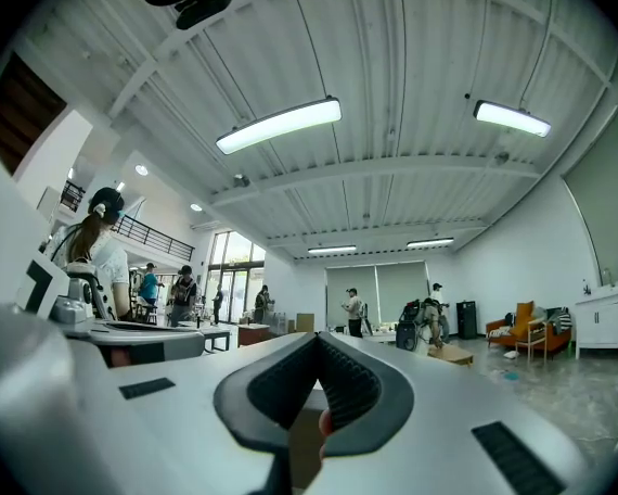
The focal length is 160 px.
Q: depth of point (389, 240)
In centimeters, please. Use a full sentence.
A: Relative to the camera, point (389, 240) sits at a depth of 432.8 cm.
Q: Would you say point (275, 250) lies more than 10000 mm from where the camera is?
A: No.
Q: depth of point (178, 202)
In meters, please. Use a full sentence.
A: The estimated depth of point (178, 202) from the camera is 6.526 m.
